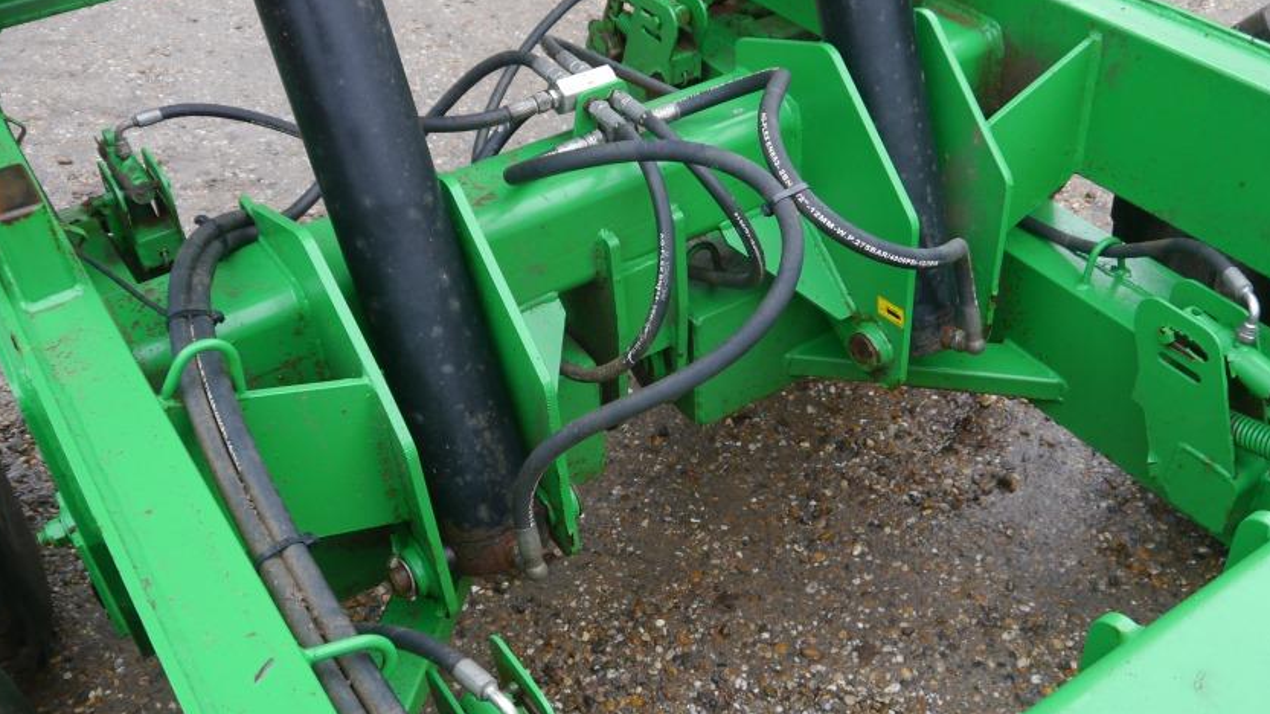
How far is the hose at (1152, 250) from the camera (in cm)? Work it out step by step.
Edge pixels: (1025, 216), (1258, 337)
Physical span ≈ 31.2 cm
Span in the image = √((1258 − 1025)² + (337 − 216)²) = 263 px
Focal length ≈ 1260 px
Distance = focal length × physical span ÷ span in the image = 1260 × 31.2 ÷ 263 = 149.5 cm
